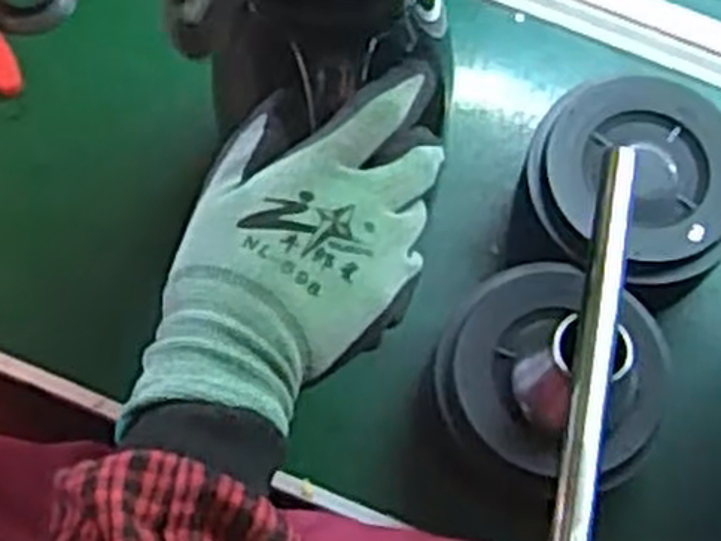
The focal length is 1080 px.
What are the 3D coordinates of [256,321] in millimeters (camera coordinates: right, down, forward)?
(-40, 19, 416)

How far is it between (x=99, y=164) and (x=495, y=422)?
0.940ft

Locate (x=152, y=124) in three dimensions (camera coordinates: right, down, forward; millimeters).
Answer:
(-126, -89, 667)

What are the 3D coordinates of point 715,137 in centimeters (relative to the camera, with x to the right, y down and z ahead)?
(19.6, -7.3, 59.7)

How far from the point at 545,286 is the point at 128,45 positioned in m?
0.311

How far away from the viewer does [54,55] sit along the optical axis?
2.248ft

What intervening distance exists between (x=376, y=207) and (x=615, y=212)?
0.460ft

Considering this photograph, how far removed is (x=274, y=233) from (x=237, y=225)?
0.049ft

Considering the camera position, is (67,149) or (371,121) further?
(67,149)

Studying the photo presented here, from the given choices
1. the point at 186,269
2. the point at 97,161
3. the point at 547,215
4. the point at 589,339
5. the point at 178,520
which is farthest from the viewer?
the point at 97,161

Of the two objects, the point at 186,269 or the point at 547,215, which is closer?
the point at 186,269

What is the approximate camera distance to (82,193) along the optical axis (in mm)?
649

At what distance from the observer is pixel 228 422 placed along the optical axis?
0.387m

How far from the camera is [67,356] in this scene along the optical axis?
2.050ft

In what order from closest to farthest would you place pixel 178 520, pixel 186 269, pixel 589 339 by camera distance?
pixel 178 520 < pixel 186 269 < pixel 589 339

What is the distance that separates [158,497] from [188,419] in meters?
0.037

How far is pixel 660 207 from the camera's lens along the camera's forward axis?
586mm

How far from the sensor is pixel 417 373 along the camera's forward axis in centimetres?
62.1

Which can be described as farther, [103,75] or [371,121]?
[103,75]

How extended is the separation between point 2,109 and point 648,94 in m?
0.384

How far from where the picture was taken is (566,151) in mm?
590

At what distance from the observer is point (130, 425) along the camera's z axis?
0.383 meters

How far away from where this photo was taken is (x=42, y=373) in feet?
2.032
